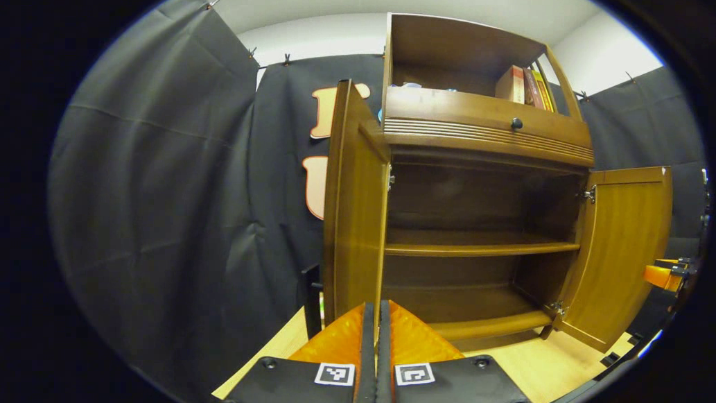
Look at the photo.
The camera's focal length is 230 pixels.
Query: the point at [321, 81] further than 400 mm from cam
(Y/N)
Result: Y
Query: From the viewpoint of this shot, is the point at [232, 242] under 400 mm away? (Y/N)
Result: N
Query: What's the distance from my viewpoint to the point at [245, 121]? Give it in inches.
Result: approx. 37.1 in
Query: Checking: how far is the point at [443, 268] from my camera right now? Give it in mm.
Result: approx. 749 mm
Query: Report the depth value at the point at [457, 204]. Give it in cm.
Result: approx. 72.8 cm
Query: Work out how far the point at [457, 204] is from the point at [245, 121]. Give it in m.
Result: approx. 1.052 m
